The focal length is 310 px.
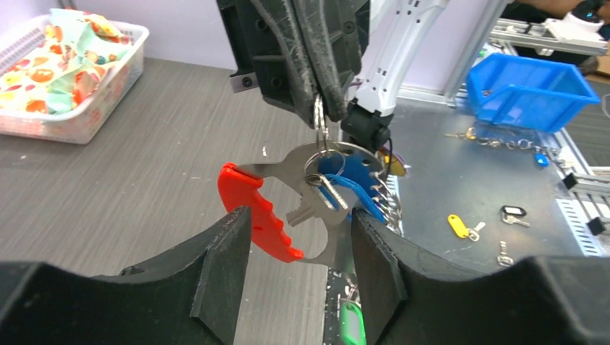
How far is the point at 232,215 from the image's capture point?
12.6 cm

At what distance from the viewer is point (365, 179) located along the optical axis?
0.15 metres

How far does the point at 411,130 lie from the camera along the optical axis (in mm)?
742

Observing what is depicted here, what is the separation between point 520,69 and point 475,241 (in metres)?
0.53

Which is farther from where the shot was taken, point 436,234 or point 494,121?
point 494,121

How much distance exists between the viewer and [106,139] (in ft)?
2.07

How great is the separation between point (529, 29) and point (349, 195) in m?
1.40

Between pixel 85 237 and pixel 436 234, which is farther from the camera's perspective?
pixel 436 234

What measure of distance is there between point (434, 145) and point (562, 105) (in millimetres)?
316

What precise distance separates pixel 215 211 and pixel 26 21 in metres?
0.65

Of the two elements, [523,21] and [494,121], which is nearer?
[494,121]

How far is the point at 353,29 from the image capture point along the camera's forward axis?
175 millimetres

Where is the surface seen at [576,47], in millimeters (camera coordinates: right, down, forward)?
(960, -448, 1086)

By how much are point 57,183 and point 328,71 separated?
2.087 feet

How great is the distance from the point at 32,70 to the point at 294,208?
0.63 m

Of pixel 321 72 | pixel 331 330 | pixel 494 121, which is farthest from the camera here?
pixel 494 121

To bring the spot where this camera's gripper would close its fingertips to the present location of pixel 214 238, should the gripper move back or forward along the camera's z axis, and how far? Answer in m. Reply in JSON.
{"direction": "back", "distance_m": 0.049}

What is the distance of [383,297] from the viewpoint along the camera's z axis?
87 millimetres

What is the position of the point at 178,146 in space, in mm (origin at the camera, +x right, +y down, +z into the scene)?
(-261, -57, 639)

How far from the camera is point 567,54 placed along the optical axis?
114.2 cm

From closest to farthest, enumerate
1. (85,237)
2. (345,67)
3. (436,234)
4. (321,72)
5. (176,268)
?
(176,268)
(321,72)
(345,67)
(85,237)
(436,234)

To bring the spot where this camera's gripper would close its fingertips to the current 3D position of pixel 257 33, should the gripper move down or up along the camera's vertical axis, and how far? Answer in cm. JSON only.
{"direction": "up", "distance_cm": 9.1}

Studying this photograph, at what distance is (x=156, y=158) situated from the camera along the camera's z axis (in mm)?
613

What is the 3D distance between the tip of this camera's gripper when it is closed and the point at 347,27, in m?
0.11

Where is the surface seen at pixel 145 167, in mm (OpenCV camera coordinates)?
(-307, -13, 596)

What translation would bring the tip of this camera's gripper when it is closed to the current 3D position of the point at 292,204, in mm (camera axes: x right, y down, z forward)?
(-20, 37, 424)

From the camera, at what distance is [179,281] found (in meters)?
0.07
